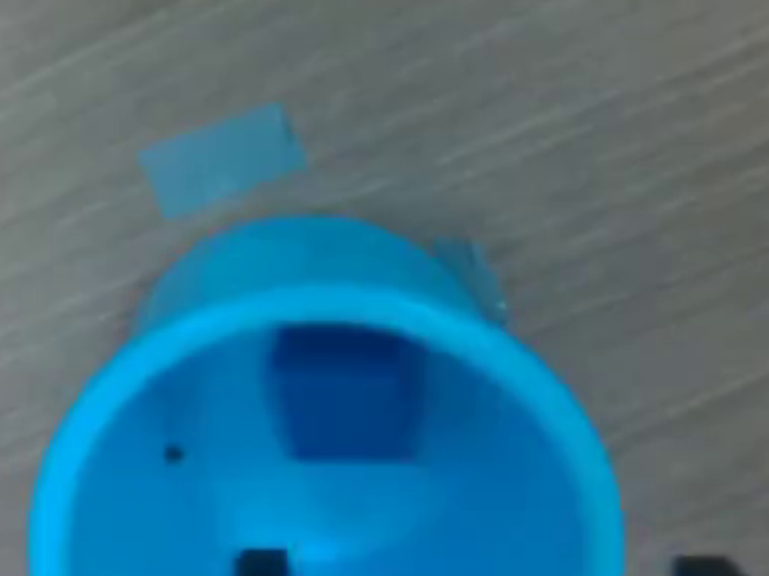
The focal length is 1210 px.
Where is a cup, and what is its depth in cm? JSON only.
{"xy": [104, 513], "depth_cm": 23.0}
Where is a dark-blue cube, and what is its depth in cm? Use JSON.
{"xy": [343, 394], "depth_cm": 24.2}
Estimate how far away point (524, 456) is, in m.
0.228
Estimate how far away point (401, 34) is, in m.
0.256
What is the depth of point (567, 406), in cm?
19.2
